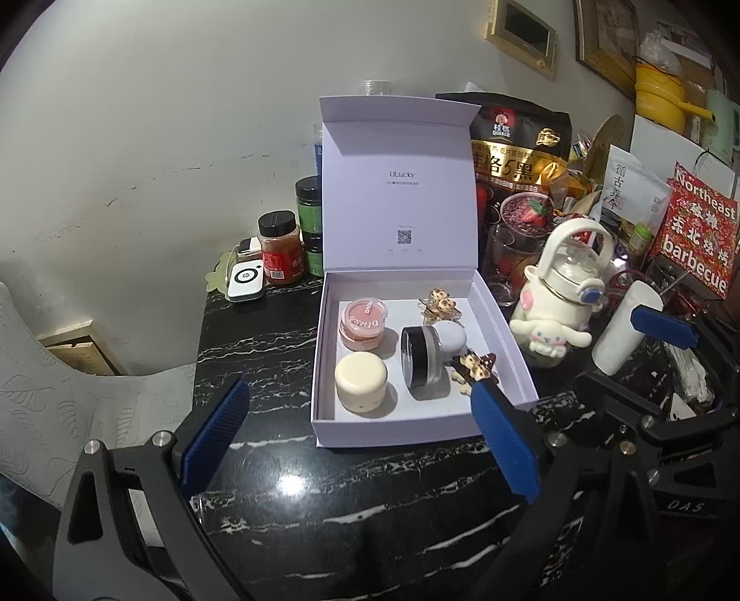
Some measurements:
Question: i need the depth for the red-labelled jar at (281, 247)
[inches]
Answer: 16.4in

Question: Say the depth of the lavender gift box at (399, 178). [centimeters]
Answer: 37.2cm

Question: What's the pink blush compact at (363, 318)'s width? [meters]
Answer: 0.051m

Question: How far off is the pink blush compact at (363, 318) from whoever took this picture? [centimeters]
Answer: 33.1cm

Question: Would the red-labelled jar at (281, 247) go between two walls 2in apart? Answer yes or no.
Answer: no

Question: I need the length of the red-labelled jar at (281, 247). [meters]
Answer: 0.120m

